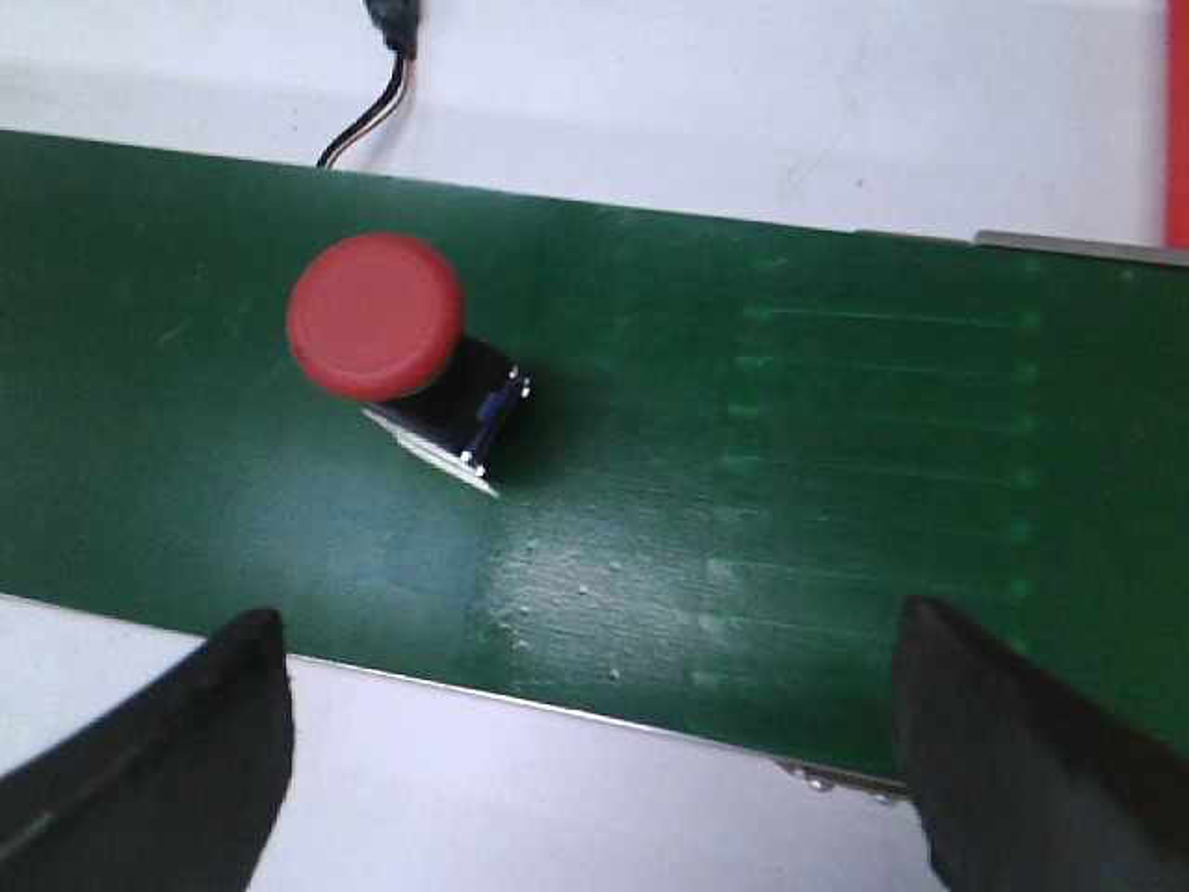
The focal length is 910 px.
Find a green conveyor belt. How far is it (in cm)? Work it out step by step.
Pixel: (786, 432)
Edge pixels: (563, 704), (621, 209)
Size in the image = sqrt((621 - 563)^2 + (704 - 209)^2) = 498 px
Actual size ≈ 14.3 cm
Depth = focal length * actual size / size in the image = 910 * 14.3 / 498 = 26.1 cm
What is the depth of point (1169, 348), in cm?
24.8
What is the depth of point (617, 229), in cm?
27.3
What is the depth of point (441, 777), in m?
0.30
